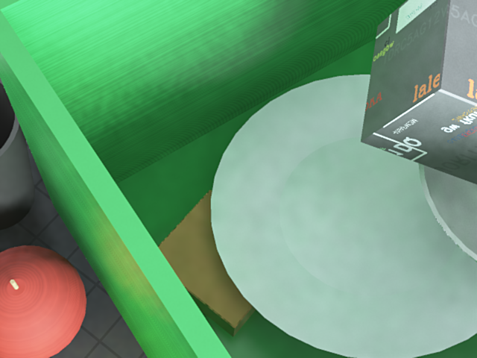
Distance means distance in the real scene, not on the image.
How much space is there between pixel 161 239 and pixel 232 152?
0.076m

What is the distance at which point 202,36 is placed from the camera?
45.4 cm

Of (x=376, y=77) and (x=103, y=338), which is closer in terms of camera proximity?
(x=376, y=77)

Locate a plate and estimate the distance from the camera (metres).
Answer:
[337,231], 0.505 metres

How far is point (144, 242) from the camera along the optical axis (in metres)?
0.295

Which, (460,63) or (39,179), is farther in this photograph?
(39,179)

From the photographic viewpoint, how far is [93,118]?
45.6 centimetres

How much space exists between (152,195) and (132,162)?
0.027 meters

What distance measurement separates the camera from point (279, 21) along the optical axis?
494 millimetres

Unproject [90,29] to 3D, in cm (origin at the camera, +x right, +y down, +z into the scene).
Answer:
(-7.4, -7.4, 38.7)

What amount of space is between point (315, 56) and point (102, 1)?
0.228 meters

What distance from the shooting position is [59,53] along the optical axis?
15.25 inches

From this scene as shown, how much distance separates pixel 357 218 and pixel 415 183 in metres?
0.048

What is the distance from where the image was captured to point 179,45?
447 mm

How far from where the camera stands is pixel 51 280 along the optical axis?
17.79 inches

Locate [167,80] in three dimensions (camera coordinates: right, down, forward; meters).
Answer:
(-0.043, -0.060, 0.470)

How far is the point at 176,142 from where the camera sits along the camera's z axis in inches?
21.49

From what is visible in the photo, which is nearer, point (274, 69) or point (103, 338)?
point (103, 338)
